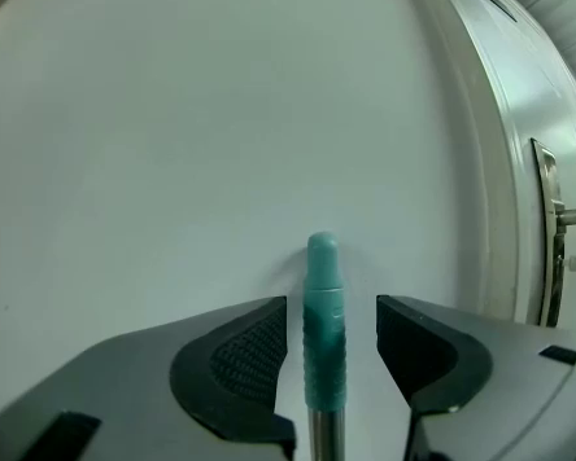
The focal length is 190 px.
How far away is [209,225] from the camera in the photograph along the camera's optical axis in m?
0.126

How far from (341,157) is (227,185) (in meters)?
0.080

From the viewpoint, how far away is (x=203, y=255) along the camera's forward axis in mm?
126

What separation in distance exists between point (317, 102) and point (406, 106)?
3.26 inches

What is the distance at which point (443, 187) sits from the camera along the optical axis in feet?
0.426

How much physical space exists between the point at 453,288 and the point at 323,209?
0.134 m

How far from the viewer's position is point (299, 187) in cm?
12.7

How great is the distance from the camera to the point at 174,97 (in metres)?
0.125

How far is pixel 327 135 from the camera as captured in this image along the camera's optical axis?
12.7 centimetres

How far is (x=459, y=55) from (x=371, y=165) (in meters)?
0.209

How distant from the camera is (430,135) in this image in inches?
5.09

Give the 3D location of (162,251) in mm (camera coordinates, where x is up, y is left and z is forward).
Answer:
(-15, 83, 126)

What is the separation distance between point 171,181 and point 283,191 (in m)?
0.076

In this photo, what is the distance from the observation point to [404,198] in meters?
0.129

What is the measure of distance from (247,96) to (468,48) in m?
0.262

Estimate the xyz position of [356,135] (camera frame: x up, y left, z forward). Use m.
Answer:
(0.071, -0.049, 0.128)

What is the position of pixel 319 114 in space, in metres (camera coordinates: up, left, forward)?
(0.085, -0.020, 0.127)

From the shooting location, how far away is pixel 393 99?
0.421 feet
